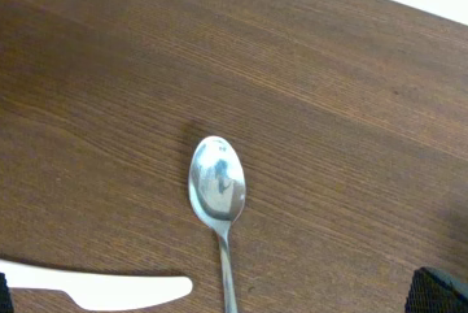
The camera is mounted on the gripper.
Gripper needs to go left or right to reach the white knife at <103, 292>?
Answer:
left
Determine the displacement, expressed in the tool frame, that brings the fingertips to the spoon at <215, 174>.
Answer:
right 2mm, down 78mm, forward 186mm
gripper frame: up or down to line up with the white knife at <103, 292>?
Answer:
down
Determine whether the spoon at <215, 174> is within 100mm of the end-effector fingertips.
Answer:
no
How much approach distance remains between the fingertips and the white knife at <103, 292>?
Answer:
approximately 134mm
